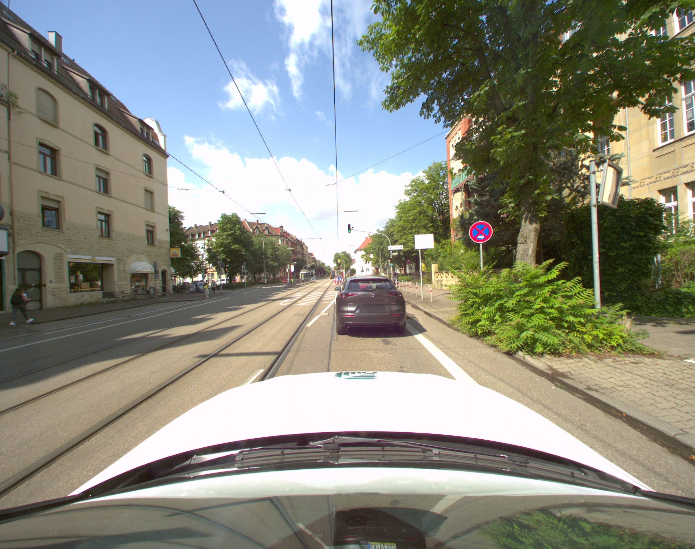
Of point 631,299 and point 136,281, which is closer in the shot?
point 631,299

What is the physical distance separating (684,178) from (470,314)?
1161cm

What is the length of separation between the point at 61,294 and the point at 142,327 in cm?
1385

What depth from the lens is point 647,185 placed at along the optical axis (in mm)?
11435

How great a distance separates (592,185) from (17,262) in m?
25.5

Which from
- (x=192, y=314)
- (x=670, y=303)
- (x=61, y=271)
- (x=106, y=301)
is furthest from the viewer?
(x=106, y=301)

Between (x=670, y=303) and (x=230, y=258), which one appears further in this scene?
(x=230, y=258)

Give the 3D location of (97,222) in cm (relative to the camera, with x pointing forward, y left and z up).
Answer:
(2012, 1970, 382)

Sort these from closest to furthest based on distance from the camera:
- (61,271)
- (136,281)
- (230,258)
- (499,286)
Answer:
1. (499,286)
2. (61,271)
3. (136,281)
4. (230,258)

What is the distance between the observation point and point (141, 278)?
28707 mm

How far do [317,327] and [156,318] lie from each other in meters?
9.37

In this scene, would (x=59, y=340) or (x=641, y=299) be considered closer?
(x=641, y=299)

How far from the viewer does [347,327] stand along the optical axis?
20.3ft

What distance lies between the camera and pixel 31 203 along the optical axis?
1573cm

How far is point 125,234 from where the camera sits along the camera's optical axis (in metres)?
22.7

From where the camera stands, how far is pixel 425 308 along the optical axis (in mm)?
11627

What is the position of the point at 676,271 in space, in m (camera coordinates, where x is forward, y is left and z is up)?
(9.09, -11.31, 0.06)

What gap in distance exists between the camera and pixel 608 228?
22.3ft

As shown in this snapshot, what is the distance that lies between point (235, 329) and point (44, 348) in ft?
15.4

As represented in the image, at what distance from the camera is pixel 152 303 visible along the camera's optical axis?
20136 millimetres

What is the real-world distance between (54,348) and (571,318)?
38.7ft

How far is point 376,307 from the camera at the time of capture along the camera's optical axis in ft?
20.8

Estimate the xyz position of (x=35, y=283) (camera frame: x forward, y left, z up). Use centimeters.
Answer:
(1628, 1986, -67)
